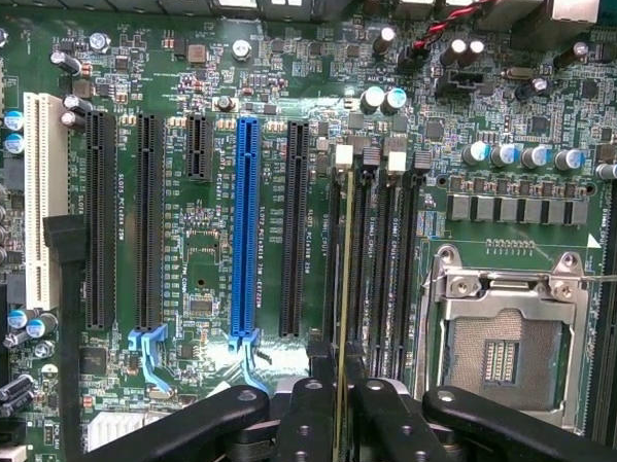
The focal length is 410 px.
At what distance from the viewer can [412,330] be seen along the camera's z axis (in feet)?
0.586

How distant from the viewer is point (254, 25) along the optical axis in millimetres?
168

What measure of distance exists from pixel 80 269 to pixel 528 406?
206 mm

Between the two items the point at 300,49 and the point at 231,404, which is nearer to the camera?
the point at 231,404

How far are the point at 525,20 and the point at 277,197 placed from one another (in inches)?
4.75

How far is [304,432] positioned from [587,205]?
158 mm

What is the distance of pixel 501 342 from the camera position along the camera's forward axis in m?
0.179

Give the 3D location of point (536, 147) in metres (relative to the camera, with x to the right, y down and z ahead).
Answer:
(0.095, -0.035, 0.167)

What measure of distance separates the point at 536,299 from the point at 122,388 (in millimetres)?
187

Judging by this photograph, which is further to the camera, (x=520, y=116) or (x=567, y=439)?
(x=520, y=116)

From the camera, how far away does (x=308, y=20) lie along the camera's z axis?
167 mm

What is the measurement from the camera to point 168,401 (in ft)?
0.593

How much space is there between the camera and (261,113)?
17.2 centimetres

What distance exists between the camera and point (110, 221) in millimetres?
171

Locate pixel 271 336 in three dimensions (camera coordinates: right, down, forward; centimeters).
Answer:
(-1.6, 4.7, 17.9)

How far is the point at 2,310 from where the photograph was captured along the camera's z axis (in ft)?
0.564

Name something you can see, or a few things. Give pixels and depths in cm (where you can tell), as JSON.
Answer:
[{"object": "ram", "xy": [344, 289]}, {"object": "motherboard", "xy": [202, 278], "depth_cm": 17.7}, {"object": "open processor socket", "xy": [504, 346], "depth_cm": 17.9}]

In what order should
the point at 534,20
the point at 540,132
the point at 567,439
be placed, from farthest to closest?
the point at 540,132
the point at 534,20
the point at 567,439
